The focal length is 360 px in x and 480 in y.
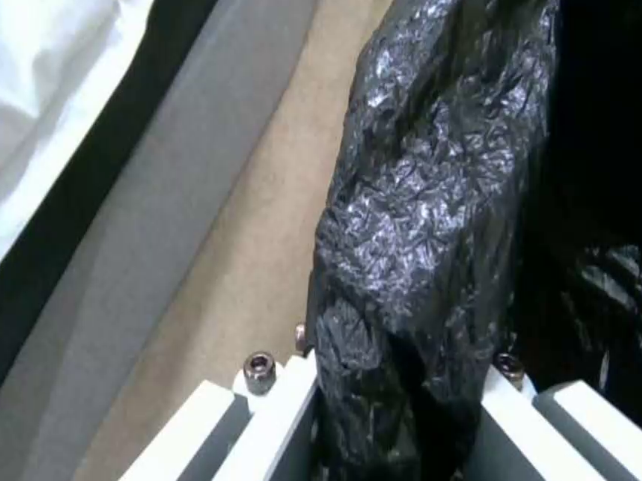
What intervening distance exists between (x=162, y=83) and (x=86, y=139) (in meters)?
0.135

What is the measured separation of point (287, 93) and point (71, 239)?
0.449 meters

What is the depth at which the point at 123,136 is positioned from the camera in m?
0.432

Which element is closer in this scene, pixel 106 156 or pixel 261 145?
pixel 106 156

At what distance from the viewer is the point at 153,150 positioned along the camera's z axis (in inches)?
19.21

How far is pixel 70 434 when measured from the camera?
0.478 meters

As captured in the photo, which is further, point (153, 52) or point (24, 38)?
point (153, 52)

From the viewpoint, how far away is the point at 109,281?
47.6 centimetres

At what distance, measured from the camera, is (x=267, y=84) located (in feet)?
2.231

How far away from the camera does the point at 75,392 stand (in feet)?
1.541

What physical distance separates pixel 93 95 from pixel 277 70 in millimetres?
411

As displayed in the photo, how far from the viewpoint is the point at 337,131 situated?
651mm

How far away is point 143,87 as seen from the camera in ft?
1.467

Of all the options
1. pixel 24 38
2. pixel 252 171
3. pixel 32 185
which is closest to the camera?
pixel 24 38

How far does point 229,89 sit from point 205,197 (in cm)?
13.6

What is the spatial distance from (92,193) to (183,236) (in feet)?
0.572

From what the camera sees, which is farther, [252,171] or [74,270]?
[252,171]

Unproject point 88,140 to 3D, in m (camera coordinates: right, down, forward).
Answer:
(-0.239, -0.077, 0.377)

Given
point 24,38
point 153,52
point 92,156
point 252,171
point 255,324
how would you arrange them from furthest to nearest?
point 252,171 → point 255,324 → point 153,52 → point 92,156 → point 24,38

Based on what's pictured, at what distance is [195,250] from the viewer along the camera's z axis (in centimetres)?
60.1

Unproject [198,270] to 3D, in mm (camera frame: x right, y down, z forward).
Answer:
(-200, 37, 596)

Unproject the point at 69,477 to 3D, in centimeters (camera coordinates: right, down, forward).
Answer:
(-34.2, 24.3, 49.1)

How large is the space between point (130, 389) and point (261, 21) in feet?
1.625
